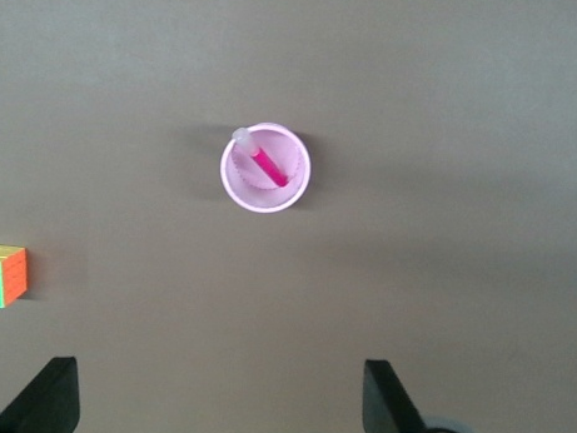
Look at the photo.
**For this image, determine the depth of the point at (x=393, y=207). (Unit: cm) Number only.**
60.1

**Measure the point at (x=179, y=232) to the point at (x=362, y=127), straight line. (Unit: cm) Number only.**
25.7

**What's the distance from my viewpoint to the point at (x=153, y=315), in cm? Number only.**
62.8

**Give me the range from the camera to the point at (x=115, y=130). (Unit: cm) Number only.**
56.8

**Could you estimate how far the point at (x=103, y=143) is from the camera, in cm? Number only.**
57.1

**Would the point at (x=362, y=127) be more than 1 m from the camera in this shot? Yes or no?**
No

